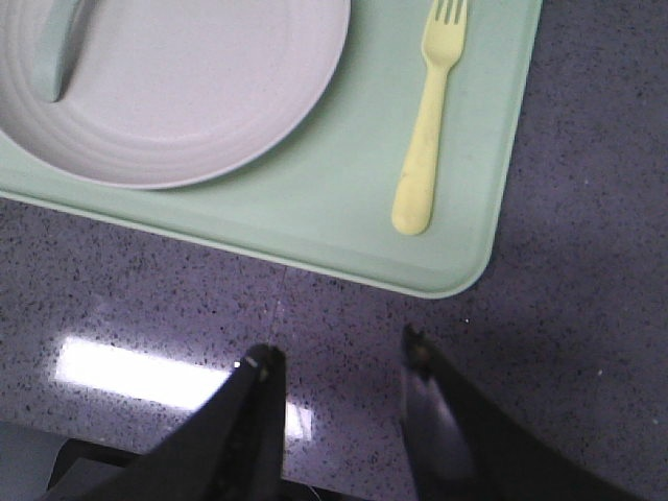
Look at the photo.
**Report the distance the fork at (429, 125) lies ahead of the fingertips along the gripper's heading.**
21.6 centimeters

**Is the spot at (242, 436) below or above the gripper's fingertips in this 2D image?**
below

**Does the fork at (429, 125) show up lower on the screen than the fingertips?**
no

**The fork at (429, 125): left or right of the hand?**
right

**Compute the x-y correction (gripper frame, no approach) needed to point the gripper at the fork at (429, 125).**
5.5 centimeters to the right; 2.6 centimeters up

